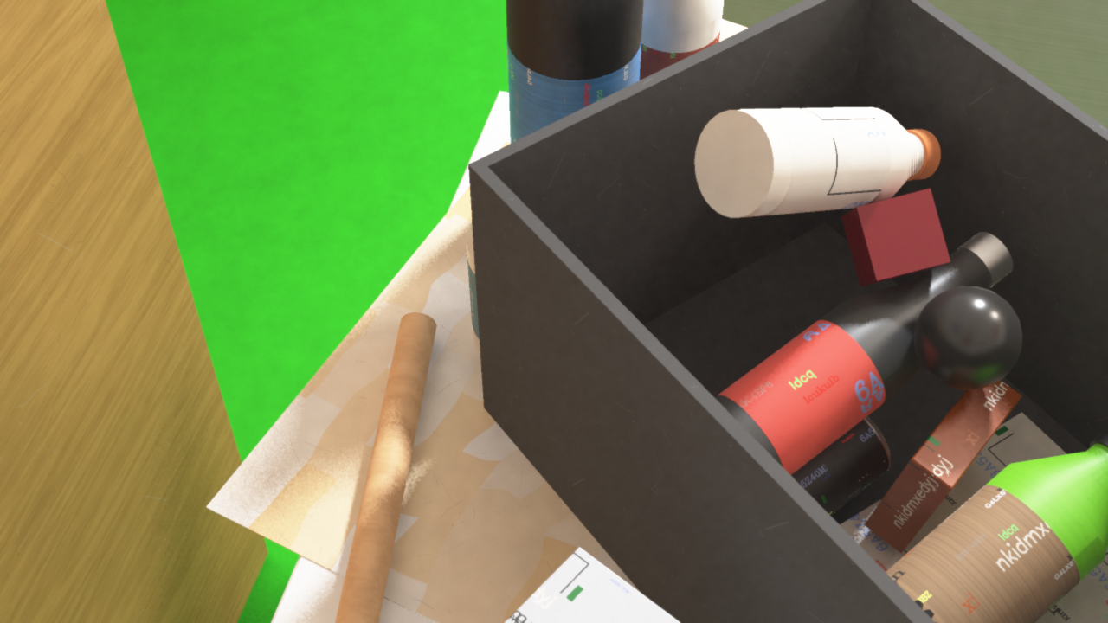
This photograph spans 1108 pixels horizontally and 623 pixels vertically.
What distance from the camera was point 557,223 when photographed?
0.843 meters

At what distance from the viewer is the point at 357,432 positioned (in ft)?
3.042

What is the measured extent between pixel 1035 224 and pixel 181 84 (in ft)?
6.179

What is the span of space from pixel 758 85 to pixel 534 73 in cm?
14.4

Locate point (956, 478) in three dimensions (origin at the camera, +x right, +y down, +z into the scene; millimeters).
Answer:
(216, 90, 775)

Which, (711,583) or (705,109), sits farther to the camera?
(705,109)

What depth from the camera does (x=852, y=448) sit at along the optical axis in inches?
32.85

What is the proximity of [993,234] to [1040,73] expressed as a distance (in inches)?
21.21

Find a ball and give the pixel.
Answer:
(968, 337)

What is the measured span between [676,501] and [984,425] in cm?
18.8

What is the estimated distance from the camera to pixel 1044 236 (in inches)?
33.81

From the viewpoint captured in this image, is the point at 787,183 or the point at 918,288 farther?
the point at 918,288

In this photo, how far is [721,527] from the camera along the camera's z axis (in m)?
0.713

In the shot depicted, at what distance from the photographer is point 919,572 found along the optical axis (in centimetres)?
74.3

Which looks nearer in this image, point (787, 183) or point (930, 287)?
point (787, 183)

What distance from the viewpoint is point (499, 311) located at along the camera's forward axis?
83.3cm

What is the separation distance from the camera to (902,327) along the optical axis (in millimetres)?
809

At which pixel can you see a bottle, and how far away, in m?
(850, 359), 0.799 m

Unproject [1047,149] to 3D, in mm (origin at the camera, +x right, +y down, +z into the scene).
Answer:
(282, -93, 823)
